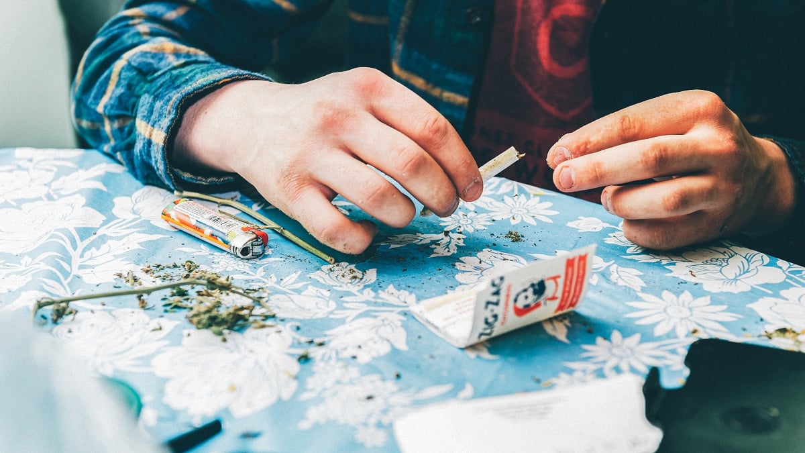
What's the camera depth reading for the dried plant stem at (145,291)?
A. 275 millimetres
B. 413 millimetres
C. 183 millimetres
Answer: B
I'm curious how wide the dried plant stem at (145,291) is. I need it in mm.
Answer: 3 millimetres
